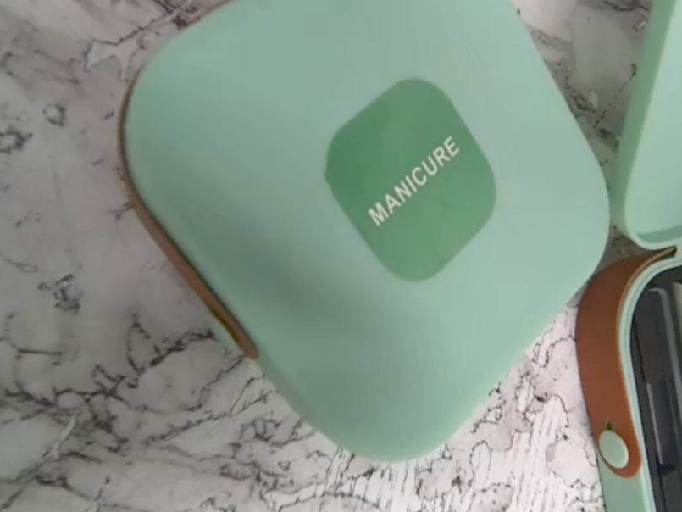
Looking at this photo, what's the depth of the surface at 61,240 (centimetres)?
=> About 13.4 centimetres from the camera.
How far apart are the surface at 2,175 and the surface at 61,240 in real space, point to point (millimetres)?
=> Around 17 millimetres.
